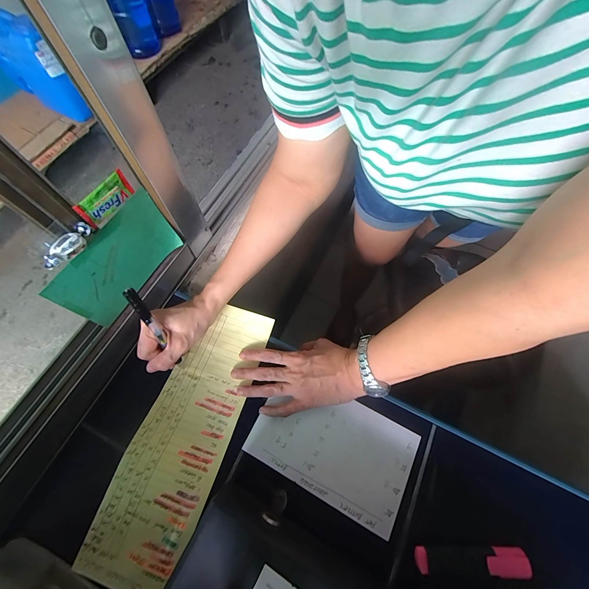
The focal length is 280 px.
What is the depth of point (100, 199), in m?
0.268
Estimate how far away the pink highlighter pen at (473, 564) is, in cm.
28.1
